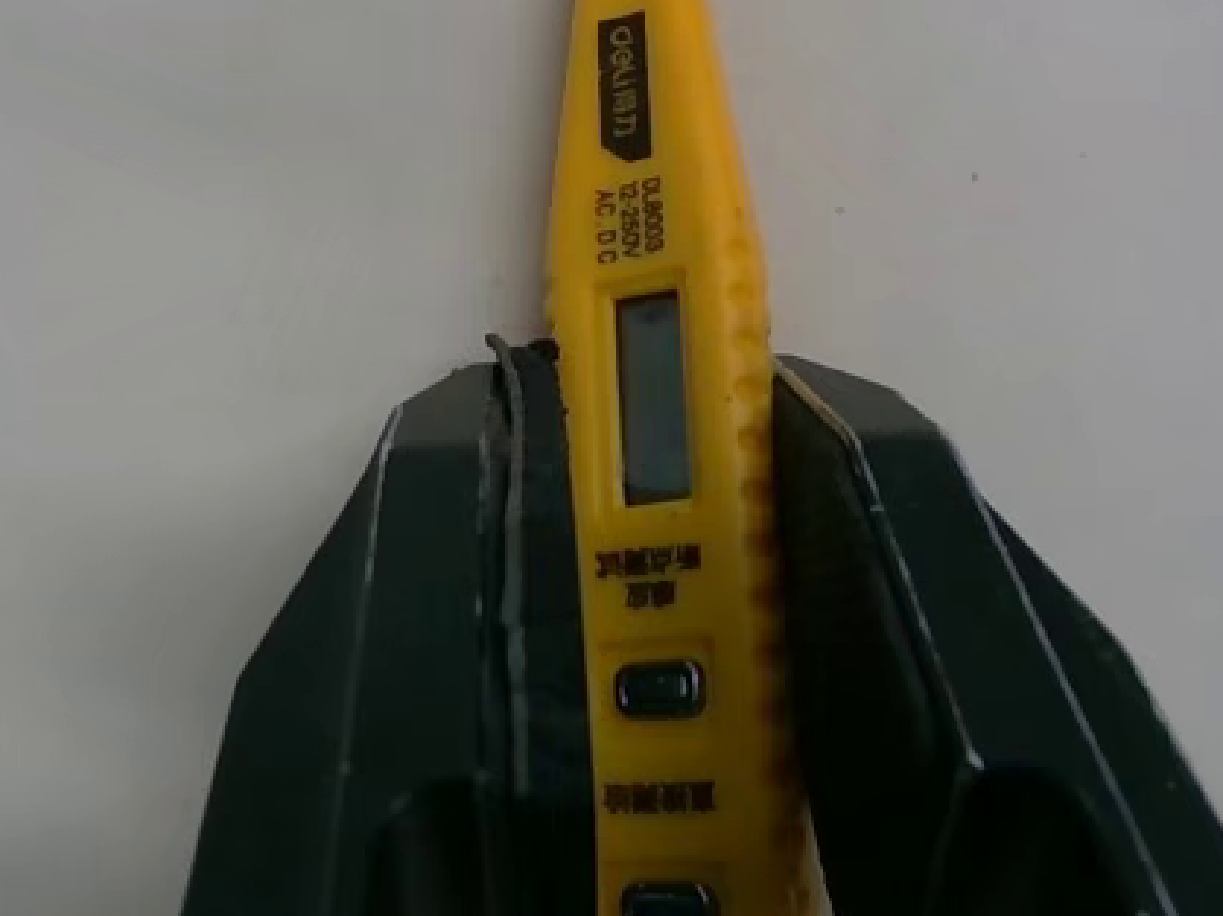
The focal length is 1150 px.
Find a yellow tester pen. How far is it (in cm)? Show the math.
Location: (652, 258)
Opposite edges: (562, 371), (769, 357)
Size in pixels = √((769 − 562)² + (371 − 357)²) = 207 px
True size ≈ 1.6 cm
Depth = focal length × true size / size in pixels = 1150 × 1.6 / 207 = 8.9 cm
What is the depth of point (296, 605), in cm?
6.5
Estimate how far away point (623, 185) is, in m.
0.098
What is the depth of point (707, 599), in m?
0.082
